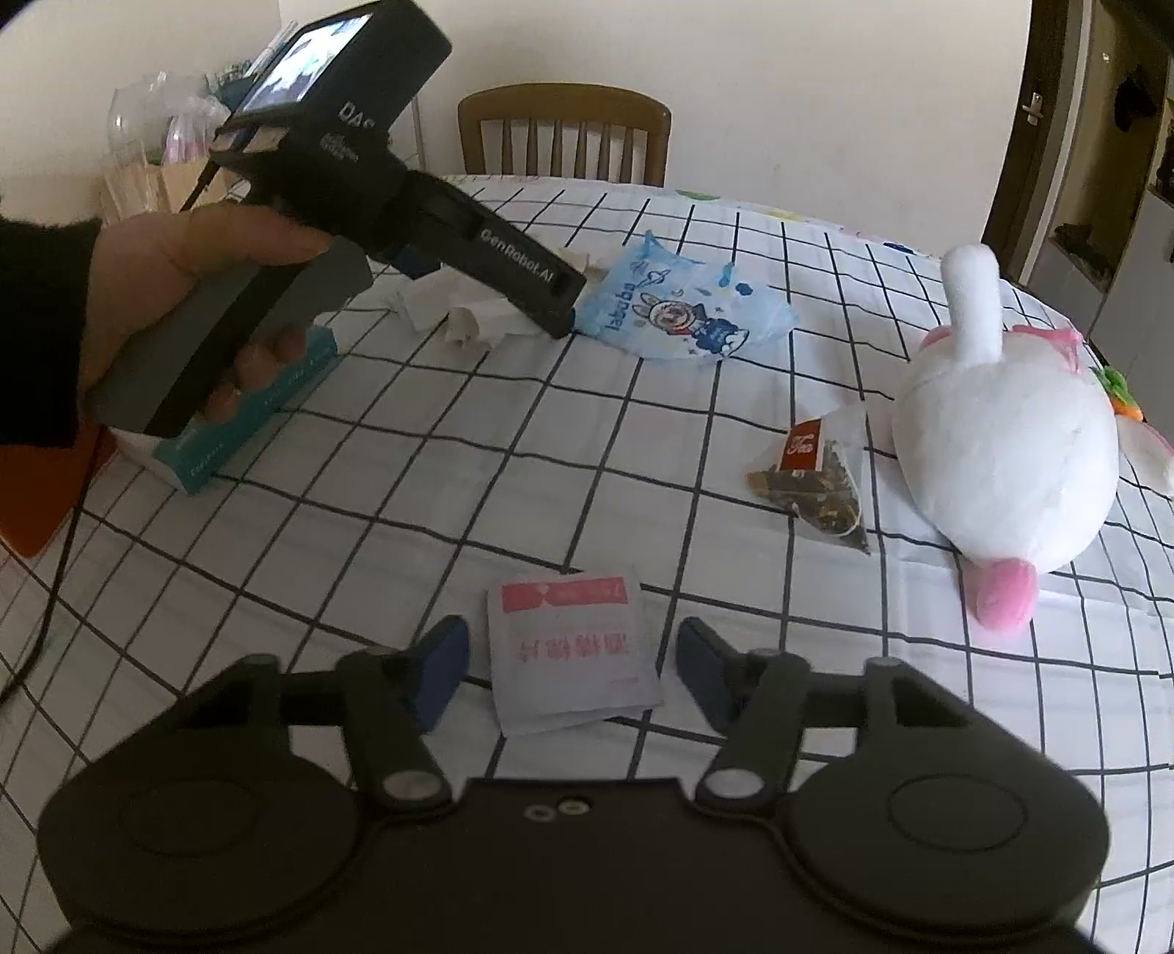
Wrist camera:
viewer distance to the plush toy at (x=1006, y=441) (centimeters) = 14
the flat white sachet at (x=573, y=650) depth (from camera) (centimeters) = 16
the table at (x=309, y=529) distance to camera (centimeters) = 19
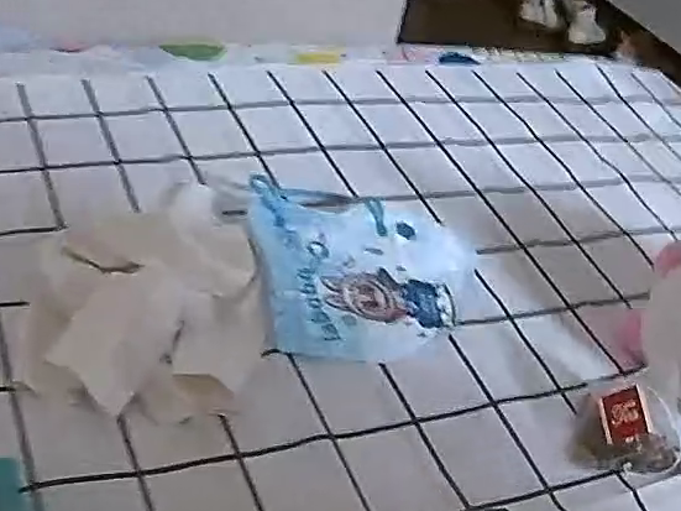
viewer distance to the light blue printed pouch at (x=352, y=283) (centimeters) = 41
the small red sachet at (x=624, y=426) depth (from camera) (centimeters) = 34
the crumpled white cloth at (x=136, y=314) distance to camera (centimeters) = 36
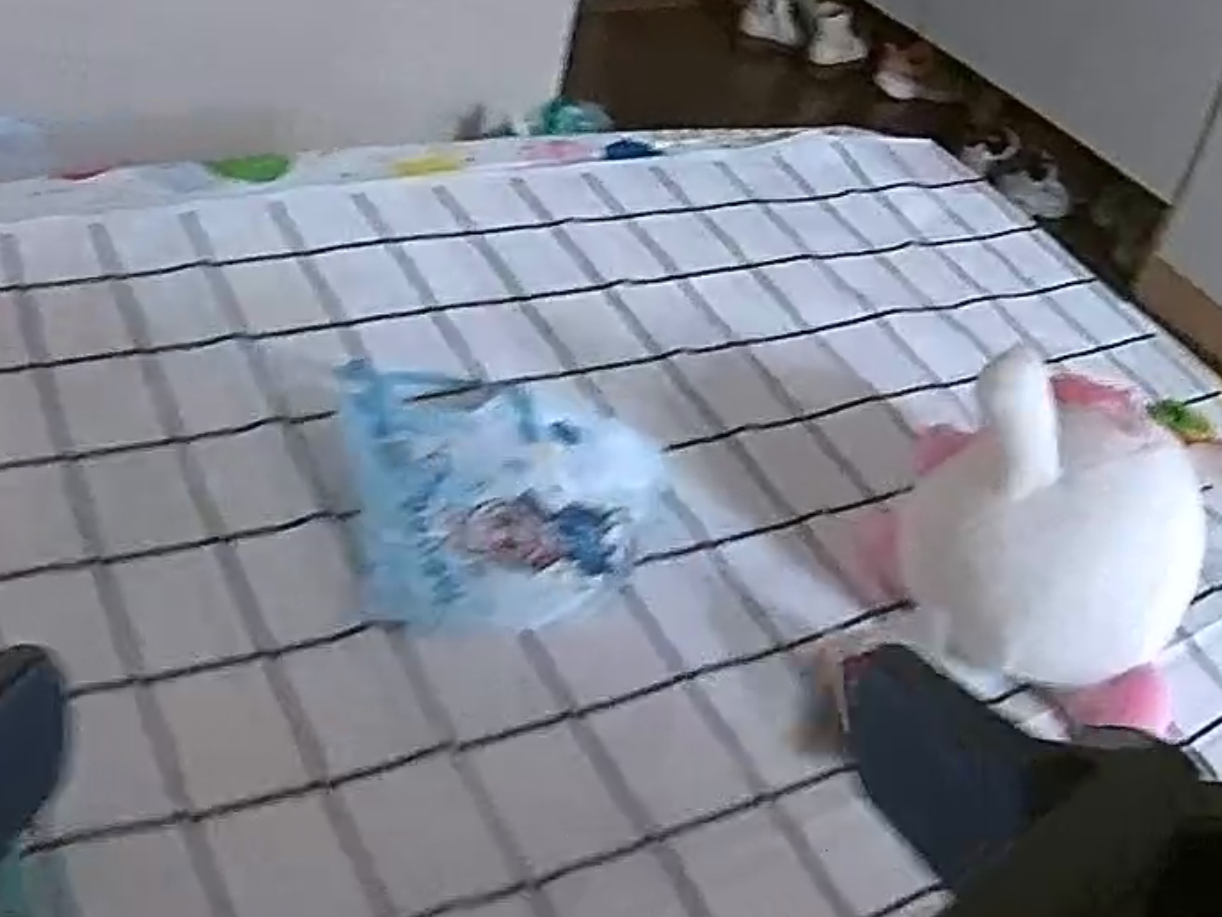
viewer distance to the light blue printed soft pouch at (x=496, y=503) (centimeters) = 42
